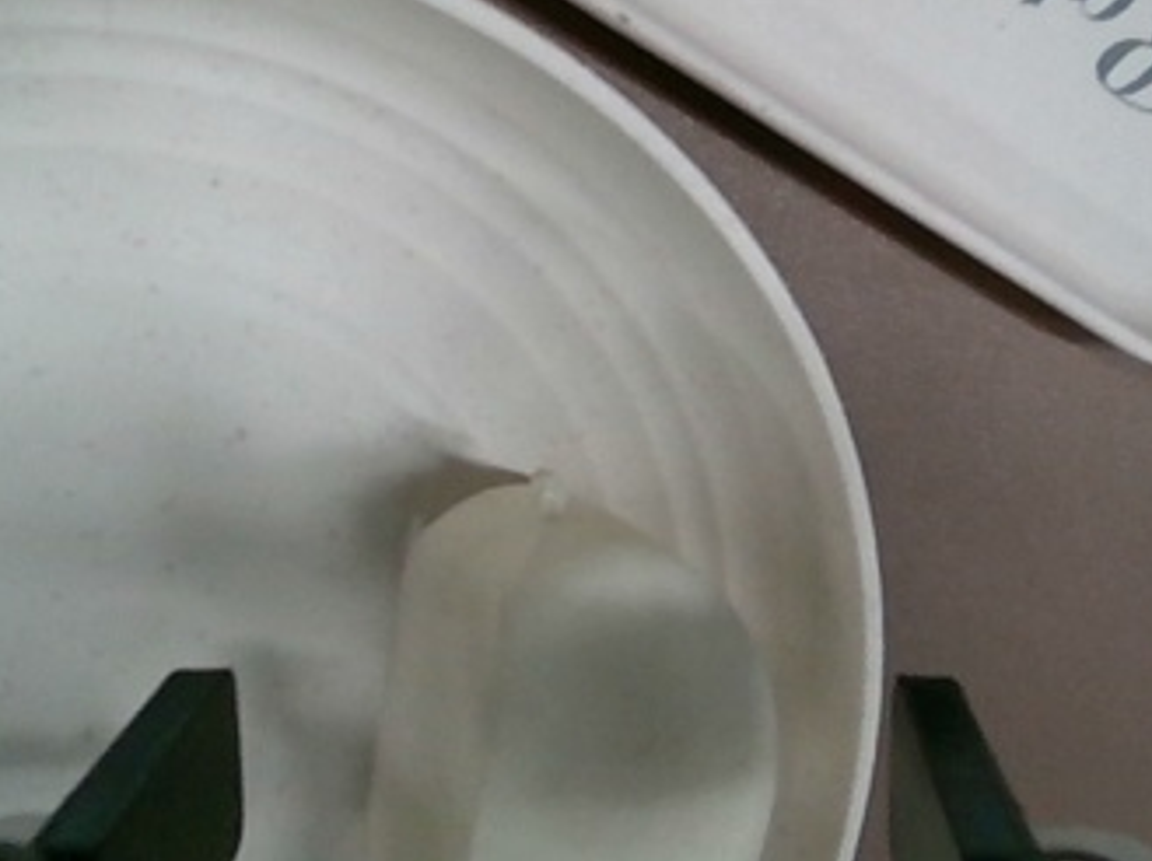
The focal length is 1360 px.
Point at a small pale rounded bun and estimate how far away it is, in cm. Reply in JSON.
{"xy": [565, 789], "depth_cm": 14.7}
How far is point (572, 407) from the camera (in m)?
0.174
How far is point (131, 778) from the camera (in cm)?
12.8
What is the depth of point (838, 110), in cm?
19.0
